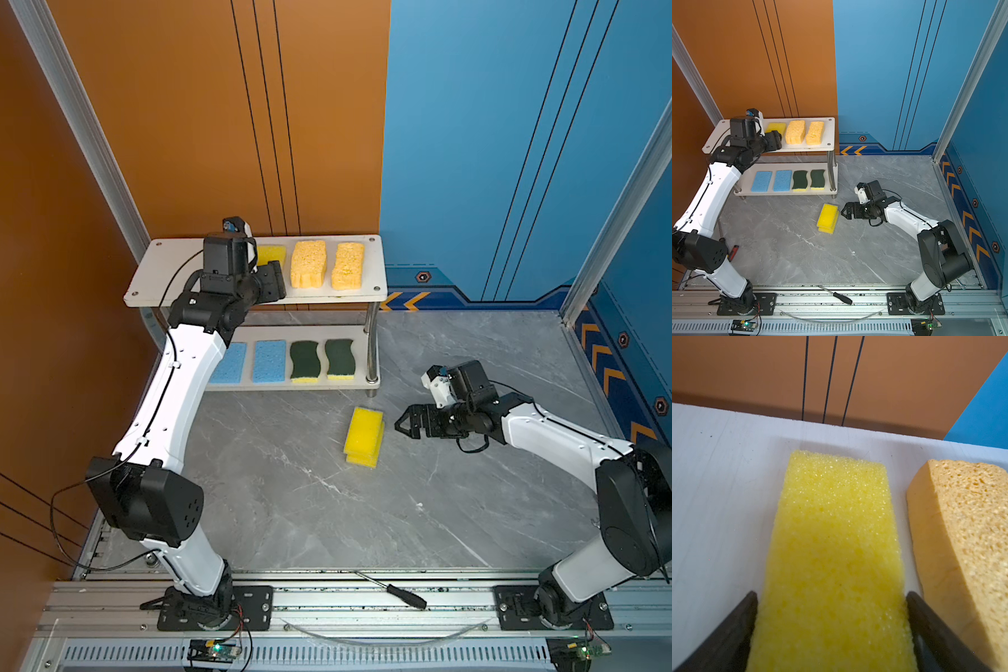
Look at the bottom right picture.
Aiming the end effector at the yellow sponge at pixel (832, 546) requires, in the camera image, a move up.
